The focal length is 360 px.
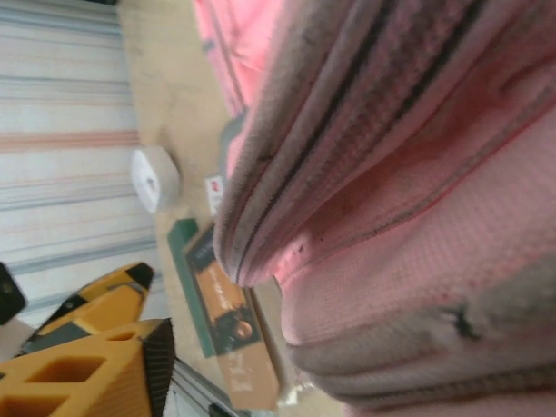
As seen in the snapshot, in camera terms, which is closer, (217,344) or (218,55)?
(218,55)

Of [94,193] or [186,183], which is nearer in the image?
[186,183]

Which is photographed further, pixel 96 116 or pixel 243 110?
pixel 96 116

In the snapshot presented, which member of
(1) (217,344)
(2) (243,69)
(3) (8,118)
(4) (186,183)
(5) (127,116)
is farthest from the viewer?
(5) (127,116)

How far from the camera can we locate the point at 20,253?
62.3cm

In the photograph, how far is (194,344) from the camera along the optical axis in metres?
0.616

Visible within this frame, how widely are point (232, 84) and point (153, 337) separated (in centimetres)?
23.3

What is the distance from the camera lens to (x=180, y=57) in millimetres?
494

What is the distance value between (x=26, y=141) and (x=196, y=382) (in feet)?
1.756

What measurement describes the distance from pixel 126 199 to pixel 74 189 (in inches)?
3.81

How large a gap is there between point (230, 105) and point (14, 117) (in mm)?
551

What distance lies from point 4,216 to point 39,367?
27.52 inches

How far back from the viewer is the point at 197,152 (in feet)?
1.616

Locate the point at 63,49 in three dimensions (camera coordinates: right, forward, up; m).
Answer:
(-0.416, 0.679, 0.308)

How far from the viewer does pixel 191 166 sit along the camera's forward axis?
0.517m

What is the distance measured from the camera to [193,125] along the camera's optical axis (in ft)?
1.619

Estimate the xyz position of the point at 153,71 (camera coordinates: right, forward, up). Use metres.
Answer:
(-0.207, 0.586, 0.228)

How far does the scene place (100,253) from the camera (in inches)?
27.56

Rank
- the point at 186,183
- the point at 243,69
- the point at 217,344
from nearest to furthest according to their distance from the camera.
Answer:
the point at 243,69
the point at 217,344
the point at 186,183

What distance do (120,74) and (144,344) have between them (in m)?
0.791

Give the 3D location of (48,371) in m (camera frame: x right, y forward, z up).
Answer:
(-0.044, 0.067, -0.031)

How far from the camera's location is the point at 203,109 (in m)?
0.459

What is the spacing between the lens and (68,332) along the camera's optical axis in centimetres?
22.2
